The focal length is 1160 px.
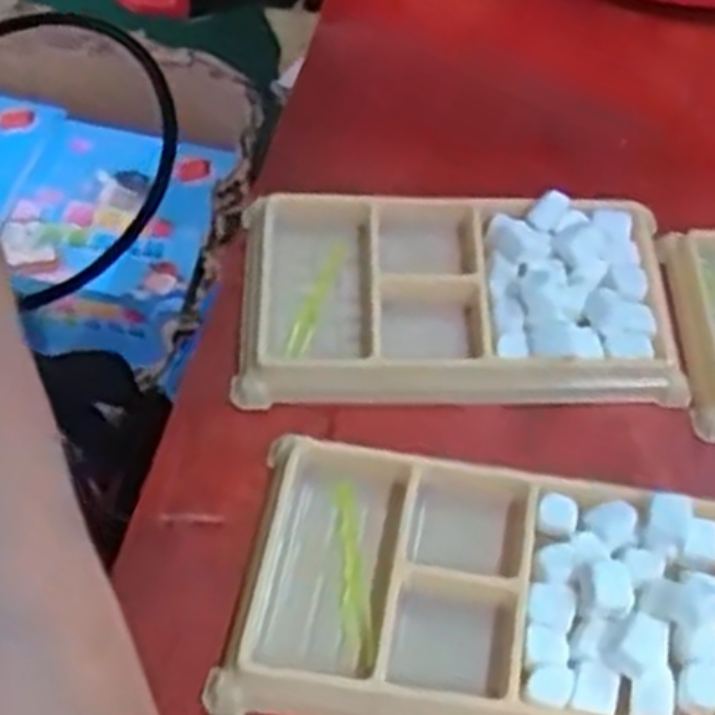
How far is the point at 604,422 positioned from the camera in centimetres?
35.2

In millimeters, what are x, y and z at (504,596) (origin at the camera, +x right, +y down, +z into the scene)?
(40, 64, 311)

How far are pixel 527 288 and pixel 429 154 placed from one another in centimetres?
7.4

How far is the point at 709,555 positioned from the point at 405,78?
0.215 metres

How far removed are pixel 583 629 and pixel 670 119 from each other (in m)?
0.212

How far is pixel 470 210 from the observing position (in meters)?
0.386

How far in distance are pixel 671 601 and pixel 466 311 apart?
11.7 cm

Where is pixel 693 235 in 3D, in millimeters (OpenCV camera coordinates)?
(113, -41, 379)

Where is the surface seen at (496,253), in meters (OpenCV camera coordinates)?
(0.045, -0.034, 0.372)

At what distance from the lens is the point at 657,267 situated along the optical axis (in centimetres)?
38.1

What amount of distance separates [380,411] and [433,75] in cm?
14.9

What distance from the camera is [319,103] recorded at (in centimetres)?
42.6

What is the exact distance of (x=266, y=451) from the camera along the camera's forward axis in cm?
34.5

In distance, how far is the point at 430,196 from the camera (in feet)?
1.271

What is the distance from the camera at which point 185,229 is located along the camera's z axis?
36.47 inches

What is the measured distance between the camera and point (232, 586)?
0.324 meters

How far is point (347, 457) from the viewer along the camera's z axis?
0.335 m
